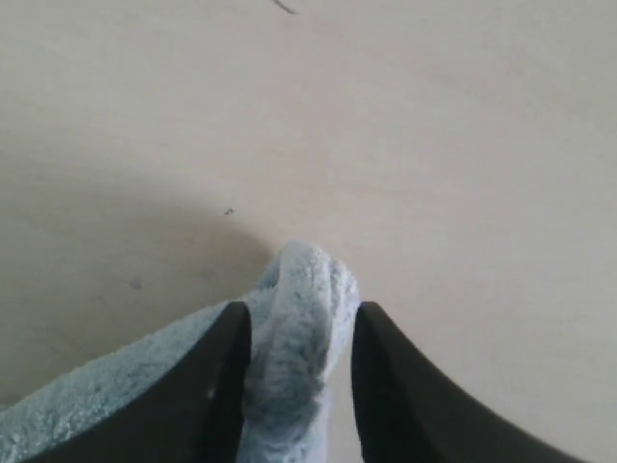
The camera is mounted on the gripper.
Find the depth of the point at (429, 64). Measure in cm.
17.7 centimetres
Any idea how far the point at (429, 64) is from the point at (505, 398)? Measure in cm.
13.4 centimetres
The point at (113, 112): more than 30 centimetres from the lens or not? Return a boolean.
false
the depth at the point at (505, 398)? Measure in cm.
19.4 centimetres
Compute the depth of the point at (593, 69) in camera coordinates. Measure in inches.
7.1 inches
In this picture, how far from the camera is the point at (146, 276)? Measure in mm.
180 millimetres
